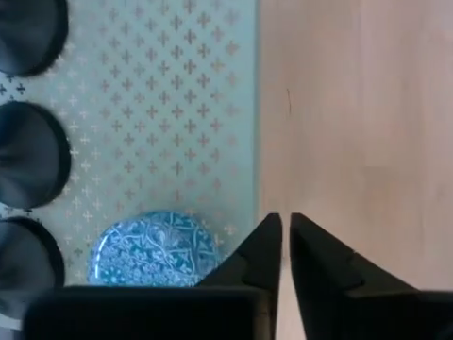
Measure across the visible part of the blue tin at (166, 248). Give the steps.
Physical span ≈ 6.1 cm
Edges: (94, 247), (218, 249)
Apparent span = √((218 - 94)² + (249 - 247)²) = 124 px
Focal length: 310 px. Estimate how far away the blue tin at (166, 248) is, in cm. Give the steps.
Distance from the camera = focal length · physical span / apparent span = 310 · 6.1 / 124 = 15.2 cm
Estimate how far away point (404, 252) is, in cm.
27.5
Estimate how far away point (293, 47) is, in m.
0.28
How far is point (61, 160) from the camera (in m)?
0.19
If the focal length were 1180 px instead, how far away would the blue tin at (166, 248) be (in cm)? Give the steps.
Distance from the camera = focal length · physical span / apparent span = 1180 · 6.1 / 124 = 58.0 cm
